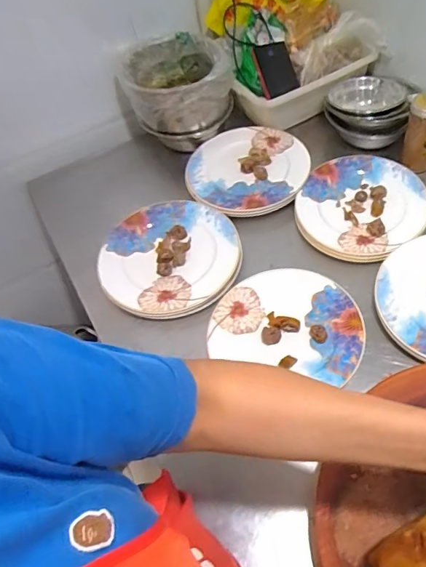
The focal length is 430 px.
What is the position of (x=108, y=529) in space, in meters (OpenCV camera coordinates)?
(-0.053, 0.133, 0.233)

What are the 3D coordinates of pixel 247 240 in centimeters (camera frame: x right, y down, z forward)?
(8.1, -8.0, 87.2)

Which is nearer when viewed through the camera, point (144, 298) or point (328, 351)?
point (328, 351)

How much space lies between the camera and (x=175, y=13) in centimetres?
114.0

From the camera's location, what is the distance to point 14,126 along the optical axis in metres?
1.084

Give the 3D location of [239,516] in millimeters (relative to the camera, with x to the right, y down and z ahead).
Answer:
(42, 328, 576)

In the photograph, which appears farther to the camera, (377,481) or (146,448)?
(377,481)

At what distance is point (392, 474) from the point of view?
0.491m

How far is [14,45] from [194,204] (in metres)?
0.460

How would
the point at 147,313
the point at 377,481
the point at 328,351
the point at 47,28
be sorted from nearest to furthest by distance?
the point at 377,481
the point at 328,351
the point at 147,313
the point at 47,28

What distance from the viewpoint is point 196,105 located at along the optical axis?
949 mm

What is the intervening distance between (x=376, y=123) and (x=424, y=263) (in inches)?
13.75

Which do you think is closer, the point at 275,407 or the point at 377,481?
the point at 275,407

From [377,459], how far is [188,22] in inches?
46.02

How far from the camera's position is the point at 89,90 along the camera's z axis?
1086 millimetres

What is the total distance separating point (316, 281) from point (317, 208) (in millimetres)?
177

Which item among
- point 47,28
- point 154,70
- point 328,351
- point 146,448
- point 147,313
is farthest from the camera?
point 154,70

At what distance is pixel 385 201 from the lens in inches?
32.19

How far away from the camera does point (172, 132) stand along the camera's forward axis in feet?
3.269

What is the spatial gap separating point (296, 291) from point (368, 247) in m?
0.161

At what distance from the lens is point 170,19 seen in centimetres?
114.6

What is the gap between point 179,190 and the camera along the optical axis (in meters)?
1.108

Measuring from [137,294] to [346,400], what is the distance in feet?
1.792
